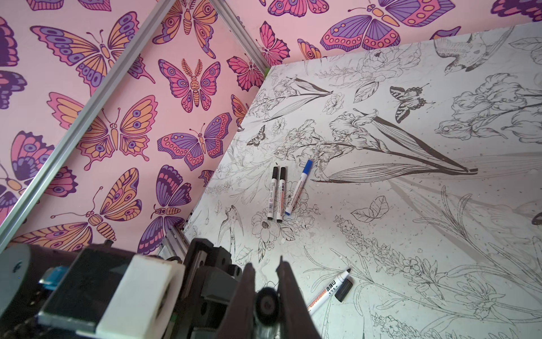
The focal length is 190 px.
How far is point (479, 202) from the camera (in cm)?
27.6
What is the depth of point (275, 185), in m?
0.509
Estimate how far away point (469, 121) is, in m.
0.323
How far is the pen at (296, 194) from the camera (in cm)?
43.4
